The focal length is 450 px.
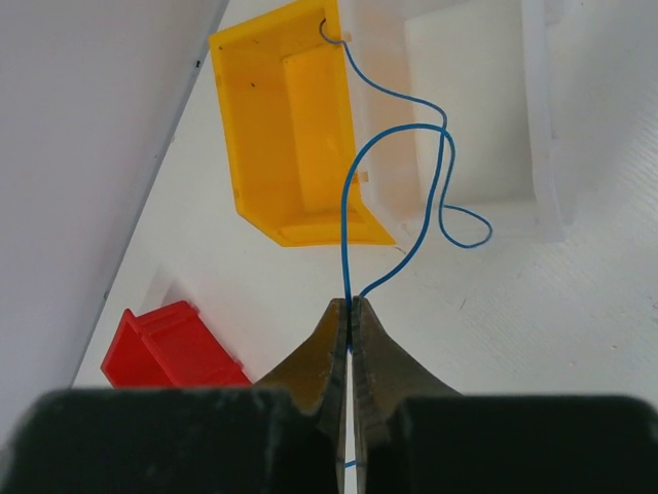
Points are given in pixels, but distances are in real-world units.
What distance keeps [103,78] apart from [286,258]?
24.3 centimetres

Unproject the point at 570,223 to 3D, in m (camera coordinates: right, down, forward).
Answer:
(0.169, -0.016, 0.301)

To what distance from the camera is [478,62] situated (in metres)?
0.313

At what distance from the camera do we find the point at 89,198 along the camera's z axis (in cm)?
53.5

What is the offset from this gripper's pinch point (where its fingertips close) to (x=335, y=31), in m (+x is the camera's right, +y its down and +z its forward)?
(-0.003, -0.158, 0.137)

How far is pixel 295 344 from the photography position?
1.563ft

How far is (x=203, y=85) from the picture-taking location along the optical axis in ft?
1.568

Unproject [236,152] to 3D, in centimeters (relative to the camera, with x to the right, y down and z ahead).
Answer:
(-7.3, -7.5, 36.0)

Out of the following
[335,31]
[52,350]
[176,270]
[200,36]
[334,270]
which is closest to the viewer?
[335,31]

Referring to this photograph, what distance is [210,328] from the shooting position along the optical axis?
554 millimetres

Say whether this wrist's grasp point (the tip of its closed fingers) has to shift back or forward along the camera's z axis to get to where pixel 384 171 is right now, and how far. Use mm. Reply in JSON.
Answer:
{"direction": "forward", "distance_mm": 155}

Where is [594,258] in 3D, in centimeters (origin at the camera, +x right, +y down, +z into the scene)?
(18.4, 0.8, 29.6)

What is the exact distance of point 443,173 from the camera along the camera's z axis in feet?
1.127

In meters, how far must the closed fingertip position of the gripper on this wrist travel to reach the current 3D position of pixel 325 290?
0.291

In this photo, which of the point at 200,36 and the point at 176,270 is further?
the point at 176,270

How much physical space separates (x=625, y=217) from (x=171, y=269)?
1.625 ft

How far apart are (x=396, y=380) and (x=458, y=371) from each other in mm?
322

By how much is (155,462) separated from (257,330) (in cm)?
48.6

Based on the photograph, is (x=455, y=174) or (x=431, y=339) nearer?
(x=455, y=174)

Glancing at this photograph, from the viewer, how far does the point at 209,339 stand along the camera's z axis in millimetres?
542

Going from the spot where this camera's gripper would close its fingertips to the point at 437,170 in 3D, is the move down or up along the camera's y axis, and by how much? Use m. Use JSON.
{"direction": "up", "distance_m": 0.078}

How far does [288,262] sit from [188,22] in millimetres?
258

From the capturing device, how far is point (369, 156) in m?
0.290

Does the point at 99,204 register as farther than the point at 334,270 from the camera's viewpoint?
Yes

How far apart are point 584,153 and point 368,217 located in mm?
153

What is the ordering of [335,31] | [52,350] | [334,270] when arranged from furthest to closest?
[52,350] → [334,270] → [335,31]

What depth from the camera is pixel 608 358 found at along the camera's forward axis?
30.3 centimetres
